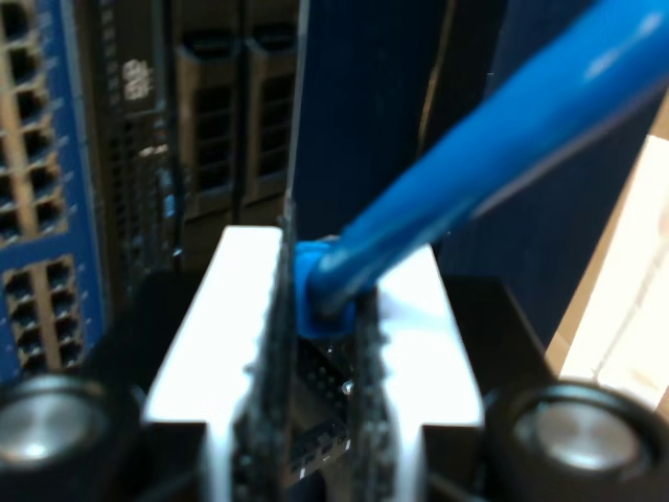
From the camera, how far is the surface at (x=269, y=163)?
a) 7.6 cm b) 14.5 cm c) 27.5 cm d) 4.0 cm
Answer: c)
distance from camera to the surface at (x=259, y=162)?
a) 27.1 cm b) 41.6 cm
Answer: a)
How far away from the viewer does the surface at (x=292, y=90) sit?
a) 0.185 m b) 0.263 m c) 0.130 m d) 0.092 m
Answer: b)
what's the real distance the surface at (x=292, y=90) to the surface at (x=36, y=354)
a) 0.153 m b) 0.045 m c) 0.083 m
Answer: a)
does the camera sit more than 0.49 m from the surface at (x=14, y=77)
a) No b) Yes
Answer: a)
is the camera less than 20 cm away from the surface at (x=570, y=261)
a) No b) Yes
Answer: a)
